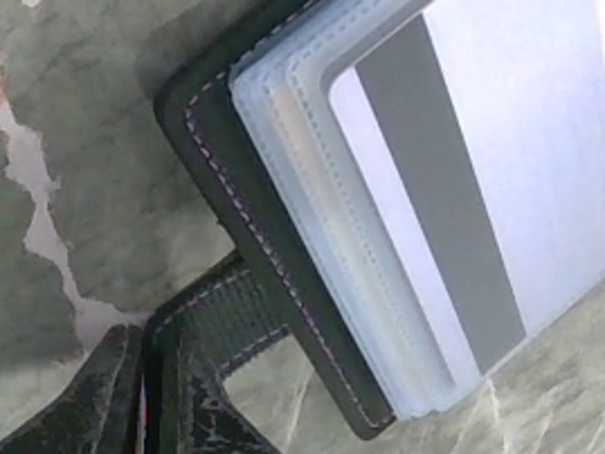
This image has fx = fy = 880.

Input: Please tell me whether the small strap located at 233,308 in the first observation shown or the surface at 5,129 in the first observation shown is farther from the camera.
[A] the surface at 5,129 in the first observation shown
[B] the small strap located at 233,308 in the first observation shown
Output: B
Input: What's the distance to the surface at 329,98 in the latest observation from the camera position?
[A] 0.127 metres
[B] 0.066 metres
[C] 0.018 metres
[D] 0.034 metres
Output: A
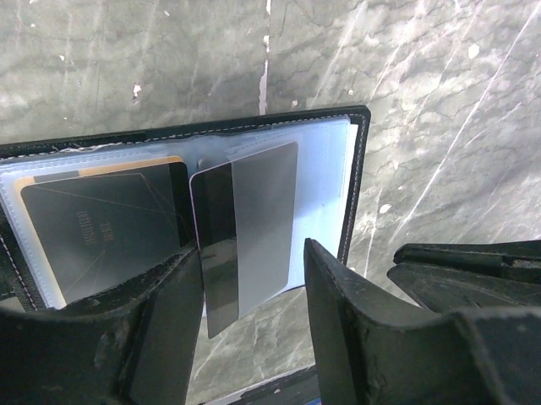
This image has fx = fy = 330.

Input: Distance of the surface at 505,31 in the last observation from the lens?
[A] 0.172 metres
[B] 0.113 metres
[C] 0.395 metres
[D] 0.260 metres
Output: A
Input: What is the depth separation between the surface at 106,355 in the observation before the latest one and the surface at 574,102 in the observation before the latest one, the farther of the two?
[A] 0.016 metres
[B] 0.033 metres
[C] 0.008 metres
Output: B
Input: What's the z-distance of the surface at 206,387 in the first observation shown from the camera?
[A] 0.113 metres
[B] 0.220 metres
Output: A
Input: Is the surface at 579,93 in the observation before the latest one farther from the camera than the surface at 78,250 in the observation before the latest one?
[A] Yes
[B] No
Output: A
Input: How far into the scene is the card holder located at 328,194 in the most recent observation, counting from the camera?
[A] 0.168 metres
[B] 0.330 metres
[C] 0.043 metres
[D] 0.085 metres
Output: A
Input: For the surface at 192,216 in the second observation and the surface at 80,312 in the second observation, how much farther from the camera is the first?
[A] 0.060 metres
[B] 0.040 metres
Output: A
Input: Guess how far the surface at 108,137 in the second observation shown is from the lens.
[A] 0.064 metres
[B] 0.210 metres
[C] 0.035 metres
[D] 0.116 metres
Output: D
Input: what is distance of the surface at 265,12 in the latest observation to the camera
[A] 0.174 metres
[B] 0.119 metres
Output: B
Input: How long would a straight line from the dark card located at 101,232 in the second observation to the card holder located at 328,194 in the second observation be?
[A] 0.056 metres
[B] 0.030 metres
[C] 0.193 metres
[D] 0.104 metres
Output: D
